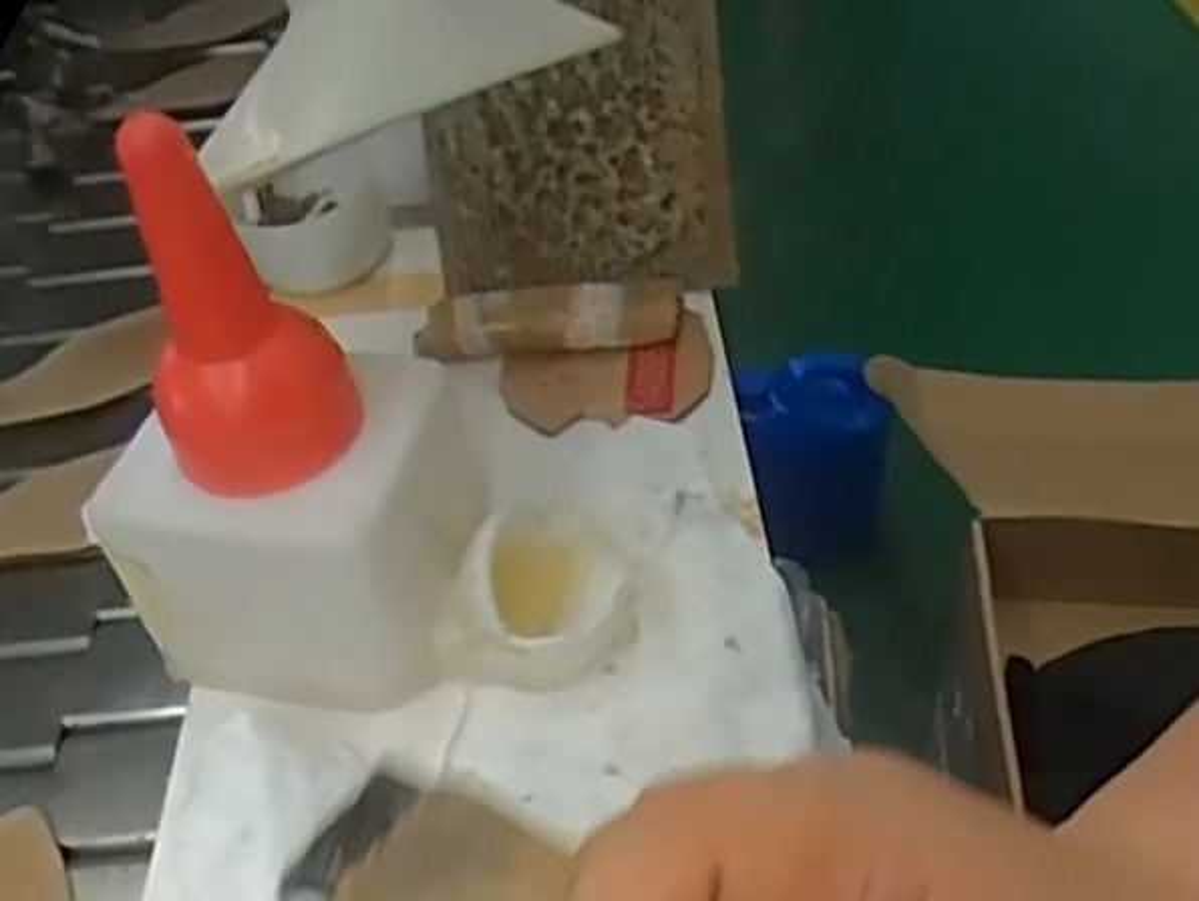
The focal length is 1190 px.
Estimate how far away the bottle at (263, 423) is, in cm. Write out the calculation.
Edge pixels: (176, 122), (176, 680)
Real size ~ 21.1 cm
Apparent size = 680 - 122 = 558 px
Distance = focal length * real size / apparent size = 1190 * 21.1 / 558 = 45.0 cm
